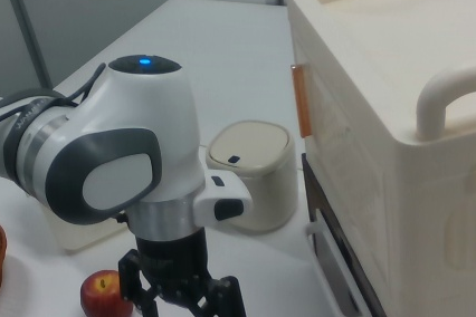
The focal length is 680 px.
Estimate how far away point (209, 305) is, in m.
0.737
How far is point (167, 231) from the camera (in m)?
0.671
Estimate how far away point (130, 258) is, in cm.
77.4
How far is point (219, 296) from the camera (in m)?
0.703
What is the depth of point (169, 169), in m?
0.644
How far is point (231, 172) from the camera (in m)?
0.733
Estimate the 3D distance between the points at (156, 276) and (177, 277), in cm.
2.1
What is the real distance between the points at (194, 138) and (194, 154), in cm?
1.9
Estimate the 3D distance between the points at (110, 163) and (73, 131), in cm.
4.4
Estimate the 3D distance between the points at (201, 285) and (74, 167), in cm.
22.6
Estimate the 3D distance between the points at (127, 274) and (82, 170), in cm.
23.8
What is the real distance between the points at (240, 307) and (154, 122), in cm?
24.3
